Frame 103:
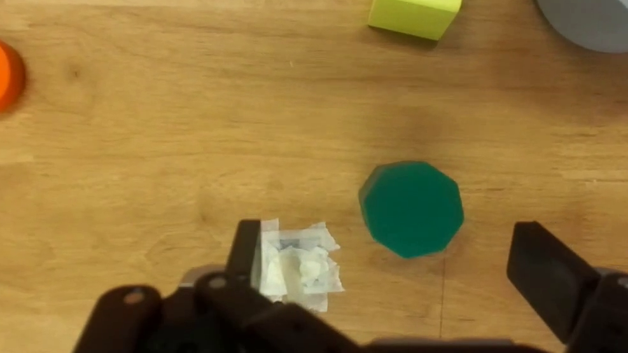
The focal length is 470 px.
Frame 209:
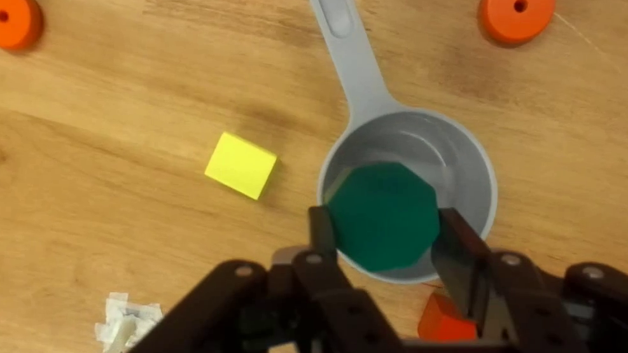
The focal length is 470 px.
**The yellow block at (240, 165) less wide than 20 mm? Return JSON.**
{"estimate": false}

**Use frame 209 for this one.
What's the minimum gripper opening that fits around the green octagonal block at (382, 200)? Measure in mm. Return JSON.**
{"estimate_mm": 37}

